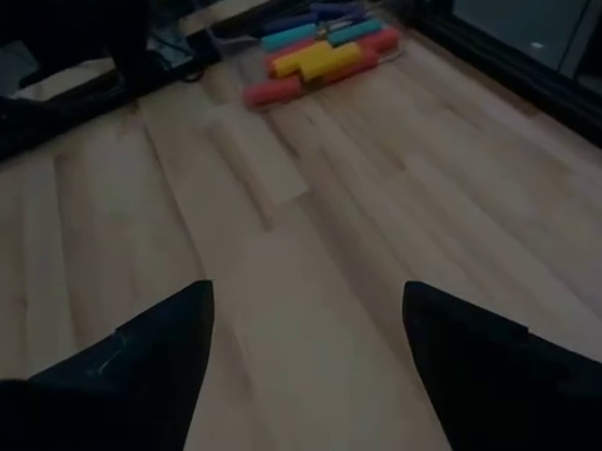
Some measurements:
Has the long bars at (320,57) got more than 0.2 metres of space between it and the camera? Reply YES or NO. YES.
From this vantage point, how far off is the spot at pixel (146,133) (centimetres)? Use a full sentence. Relative to the camera, the spot at pixel (146,133) sits at a depth of 53.8 centimetres.
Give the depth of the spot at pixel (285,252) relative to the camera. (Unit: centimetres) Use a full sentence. The spot at pixel (285,252) has a depth from the camera of 39.2 centimetres.
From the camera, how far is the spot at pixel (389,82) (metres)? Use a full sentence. Measured from the camera, the spot at pixel (389,82) is 0.516 metres away.
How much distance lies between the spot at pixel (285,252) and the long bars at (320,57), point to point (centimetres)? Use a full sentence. The vector from the spot at pixel (285,252) to the long bars at (320,57) has a length of 27.0 centimetres.
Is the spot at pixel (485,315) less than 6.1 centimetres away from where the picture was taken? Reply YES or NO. NO.
